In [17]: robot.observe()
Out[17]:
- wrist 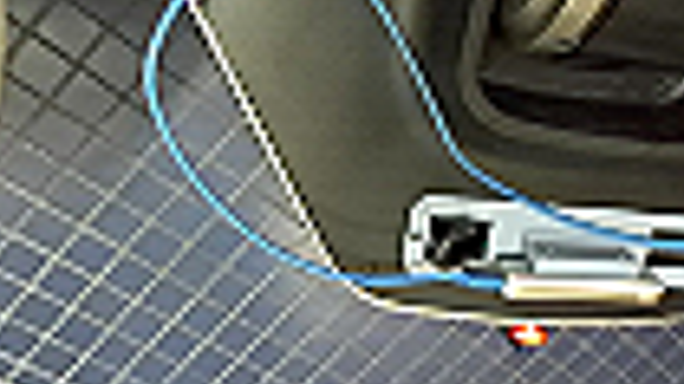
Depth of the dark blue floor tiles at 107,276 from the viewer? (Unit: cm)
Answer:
~70.8 cm.
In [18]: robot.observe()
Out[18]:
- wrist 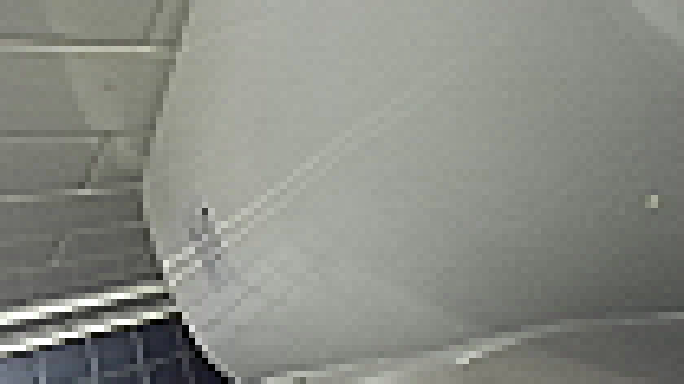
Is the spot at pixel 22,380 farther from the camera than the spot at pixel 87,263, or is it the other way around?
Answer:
The spot at pixel 22,380.
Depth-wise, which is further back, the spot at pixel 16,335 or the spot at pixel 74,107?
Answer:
The spot at pixel 16,335.
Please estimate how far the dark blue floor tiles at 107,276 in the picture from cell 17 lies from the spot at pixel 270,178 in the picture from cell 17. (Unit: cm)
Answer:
~22.3 cm.
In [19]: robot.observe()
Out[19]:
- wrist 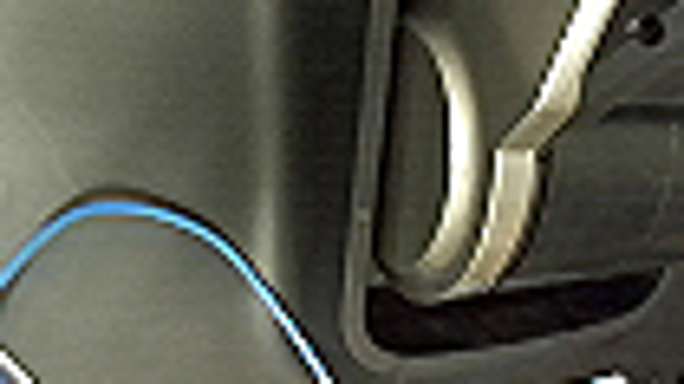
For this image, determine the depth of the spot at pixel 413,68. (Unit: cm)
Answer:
~21.6 cm.
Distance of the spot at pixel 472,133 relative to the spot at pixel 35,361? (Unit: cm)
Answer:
~18.4 cm.
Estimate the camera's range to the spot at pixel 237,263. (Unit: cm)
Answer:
~25.3 cm.
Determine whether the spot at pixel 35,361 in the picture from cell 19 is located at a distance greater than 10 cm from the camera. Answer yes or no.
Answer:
Yes.
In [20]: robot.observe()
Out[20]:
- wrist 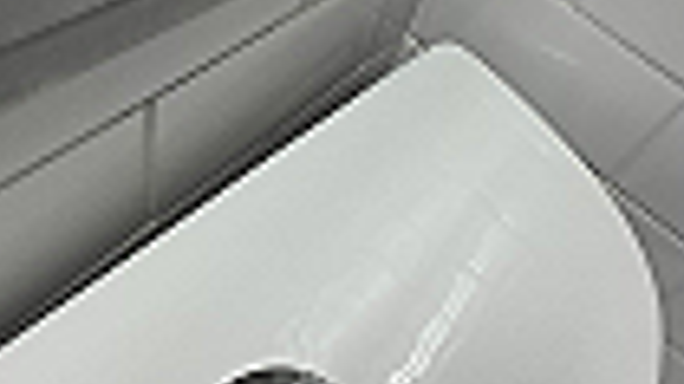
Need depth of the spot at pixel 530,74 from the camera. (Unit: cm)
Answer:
~35.8 cm.
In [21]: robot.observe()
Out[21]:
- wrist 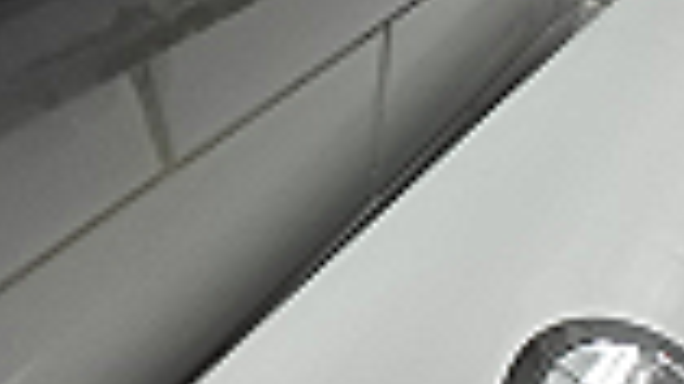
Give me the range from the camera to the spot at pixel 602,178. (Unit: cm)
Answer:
~20.3 cm.
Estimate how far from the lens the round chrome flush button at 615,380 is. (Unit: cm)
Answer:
~14.8 cm.
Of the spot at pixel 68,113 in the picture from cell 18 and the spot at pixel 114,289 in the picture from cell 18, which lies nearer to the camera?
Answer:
The spot at pixel 68,113 in the picture from cell 18.
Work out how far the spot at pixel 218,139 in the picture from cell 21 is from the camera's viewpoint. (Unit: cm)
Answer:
~14.1 cm.
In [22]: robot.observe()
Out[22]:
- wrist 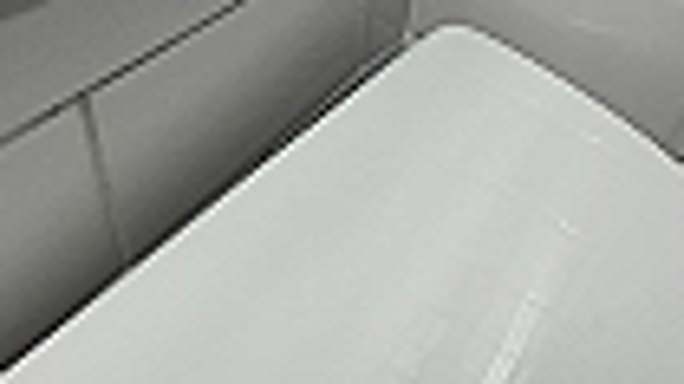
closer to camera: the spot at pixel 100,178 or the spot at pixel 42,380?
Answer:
The spot at pixel 42,380.
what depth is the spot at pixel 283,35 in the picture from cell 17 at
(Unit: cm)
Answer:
~30.8 cm.
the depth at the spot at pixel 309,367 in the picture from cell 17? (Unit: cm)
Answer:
~79.5 cm.
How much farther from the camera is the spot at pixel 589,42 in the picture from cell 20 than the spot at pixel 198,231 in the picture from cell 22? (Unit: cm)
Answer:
11.5 cm.
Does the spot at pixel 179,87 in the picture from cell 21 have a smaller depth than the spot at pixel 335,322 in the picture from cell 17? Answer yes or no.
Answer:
Yes.
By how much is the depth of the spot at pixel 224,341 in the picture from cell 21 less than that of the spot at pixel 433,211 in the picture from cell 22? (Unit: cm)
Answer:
3.2 cm.
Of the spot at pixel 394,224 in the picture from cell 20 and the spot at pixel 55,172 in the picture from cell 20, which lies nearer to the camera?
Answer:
The spot at pixel 55,172 in the picture from cell 20.
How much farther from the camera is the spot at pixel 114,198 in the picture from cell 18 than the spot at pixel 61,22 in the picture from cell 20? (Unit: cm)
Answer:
25.2 cm.
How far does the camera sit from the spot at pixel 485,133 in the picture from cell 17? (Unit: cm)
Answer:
~33.1 cm.
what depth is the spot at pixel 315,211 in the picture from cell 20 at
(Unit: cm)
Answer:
~26.3 cm.
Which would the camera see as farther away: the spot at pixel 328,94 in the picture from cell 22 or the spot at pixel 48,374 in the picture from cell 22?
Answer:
The spot at pixel 328,94 in the picture from cell 22.
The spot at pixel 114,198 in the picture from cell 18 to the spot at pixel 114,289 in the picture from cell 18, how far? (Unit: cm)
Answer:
~24.6 cm.
